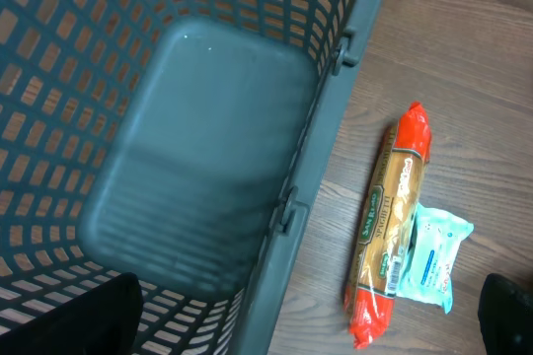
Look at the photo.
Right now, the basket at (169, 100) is 41.9 cm from the gripper tips.
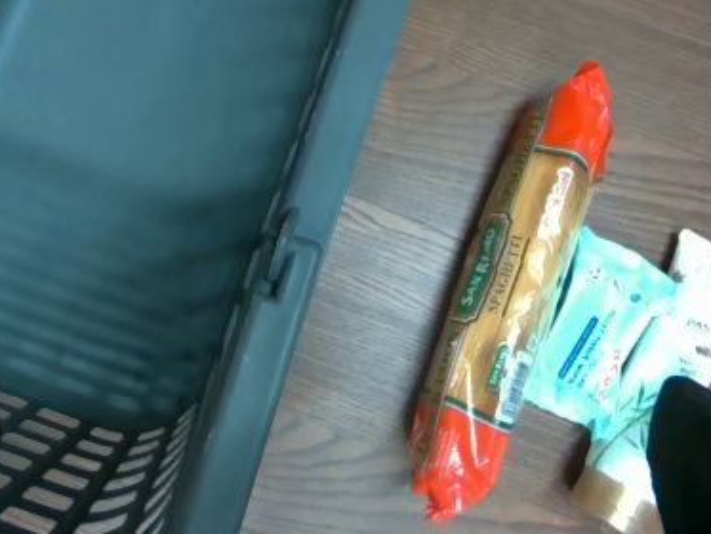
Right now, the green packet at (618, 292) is 39.1 cm from the gripper tips.
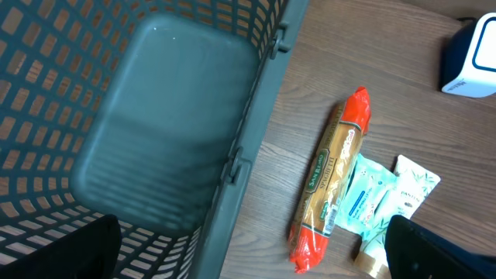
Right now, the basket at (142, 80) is 41.8 cm from the gripper tips.
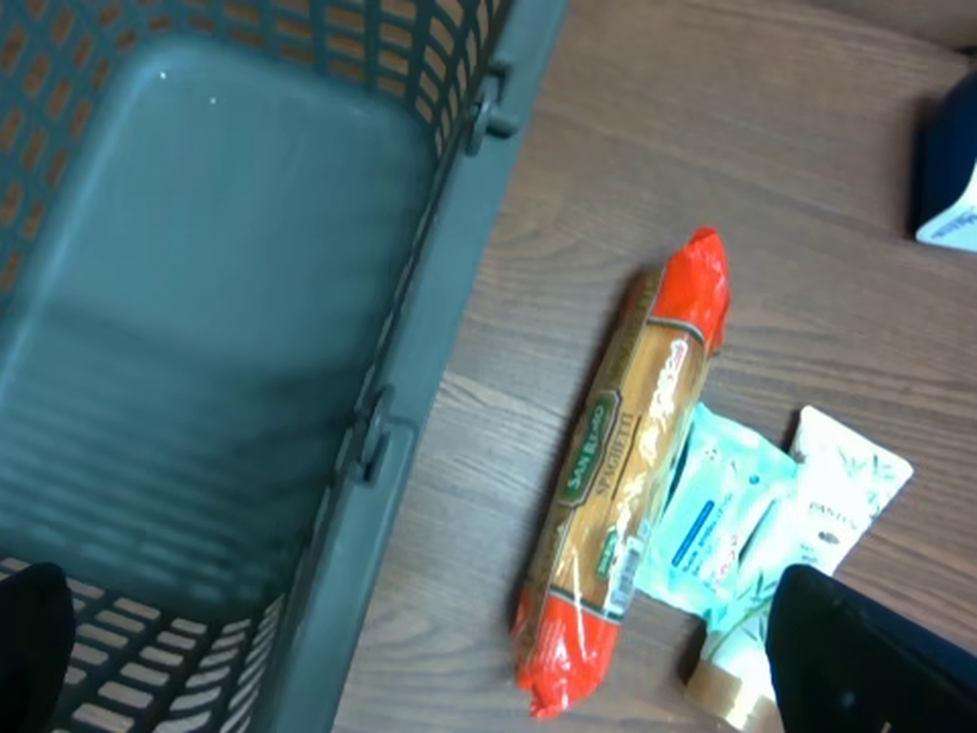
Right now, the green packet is 39.0 cm from the gripper tips.
